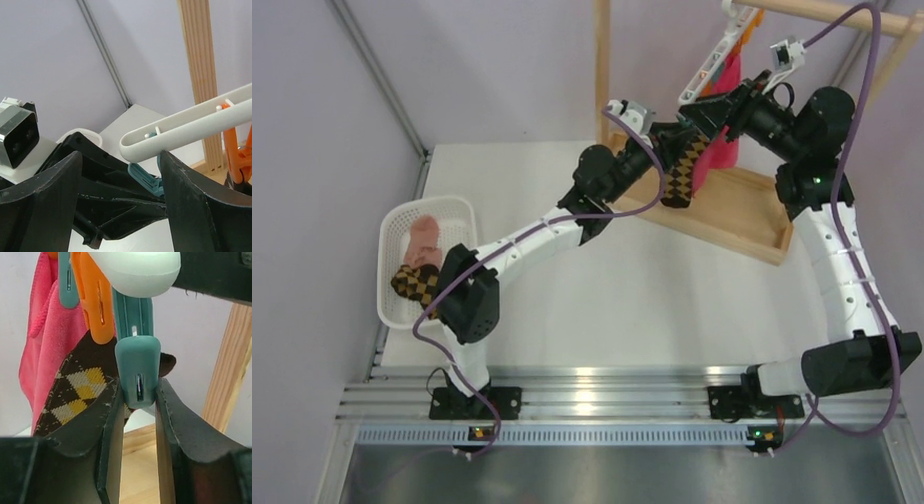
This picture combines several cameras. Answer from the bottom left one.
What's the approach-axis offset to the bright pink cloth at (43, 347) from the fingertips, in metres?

0.072m

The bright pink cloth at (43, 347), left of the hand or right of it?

Left

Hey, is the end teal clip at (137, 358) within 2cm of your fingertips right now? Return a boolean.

False

